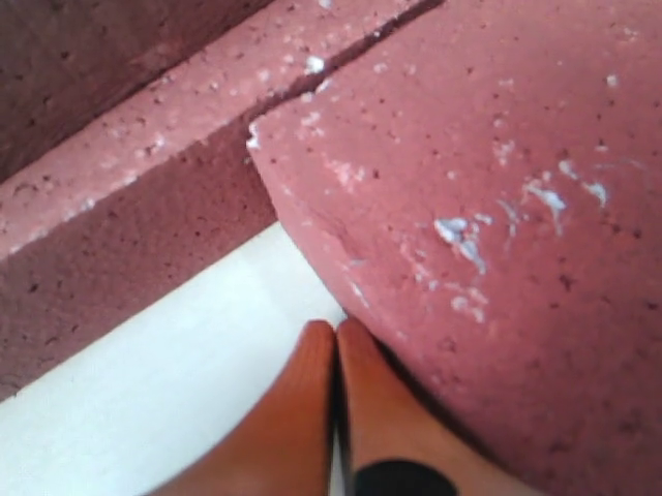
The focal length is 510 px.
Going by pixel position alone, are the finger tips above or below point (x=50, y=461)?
above
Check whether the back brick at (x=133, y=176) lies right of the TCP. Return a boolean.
false
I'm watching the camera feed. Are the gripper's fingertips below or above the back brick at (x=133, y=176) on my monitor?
below
